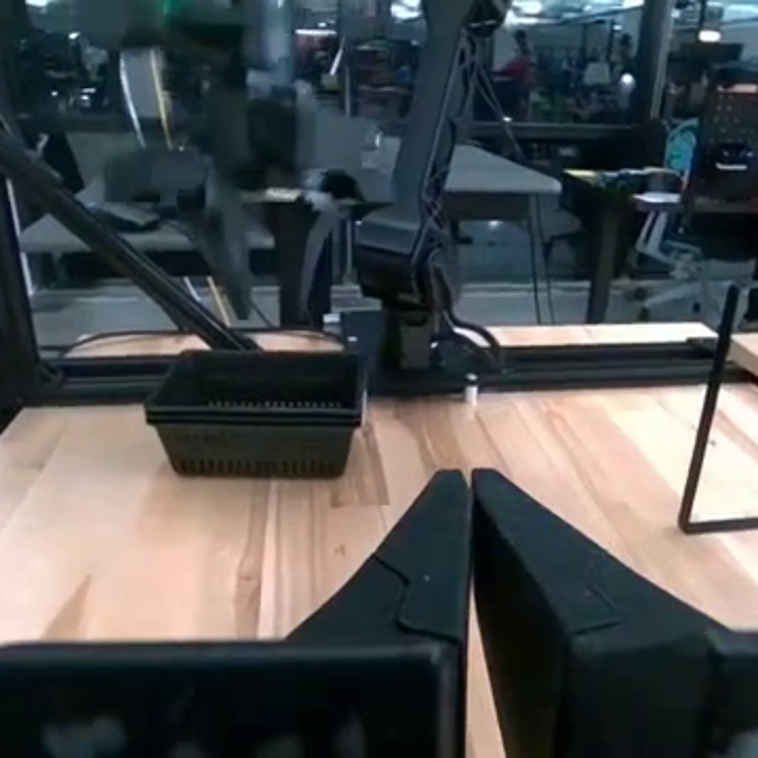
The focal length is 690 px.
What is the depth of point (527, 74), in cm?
339.5
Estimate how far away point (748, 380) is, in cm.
71.4
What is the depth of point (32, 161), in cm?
56.5
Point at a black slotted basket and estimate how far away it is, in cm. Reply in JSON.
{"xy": [260, 411], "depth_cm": 49.5}
